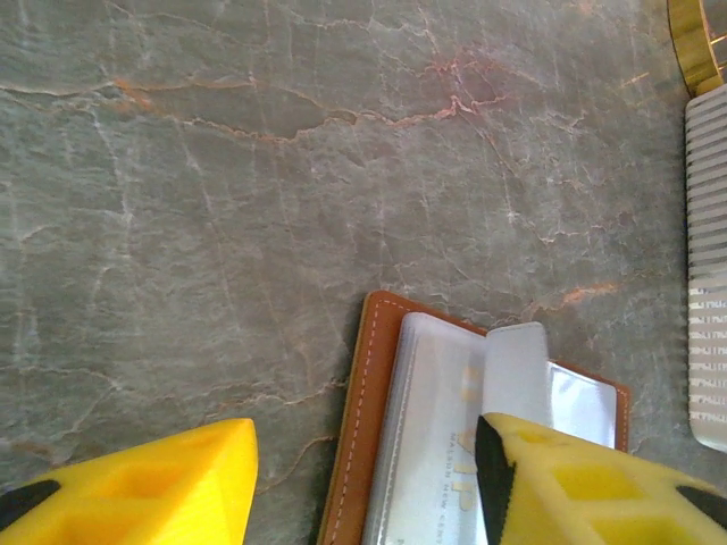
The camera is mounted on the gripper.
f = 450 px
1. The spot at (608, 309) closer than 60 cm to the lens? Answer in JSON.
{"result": true}
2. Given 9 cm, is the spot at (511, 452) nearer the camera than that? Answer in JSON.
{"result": true}
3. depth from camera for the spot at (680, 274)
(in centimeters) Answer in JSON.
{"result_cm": 29.0}
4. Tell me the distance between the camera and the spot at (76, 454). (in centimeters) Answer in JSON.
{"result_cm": 9.5}
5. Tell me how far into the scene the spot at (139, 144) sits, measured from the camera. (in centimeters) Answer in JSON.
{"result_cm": 11.1}
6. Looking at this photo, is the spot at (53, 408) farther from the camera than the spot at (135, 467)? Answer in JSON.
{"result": true}
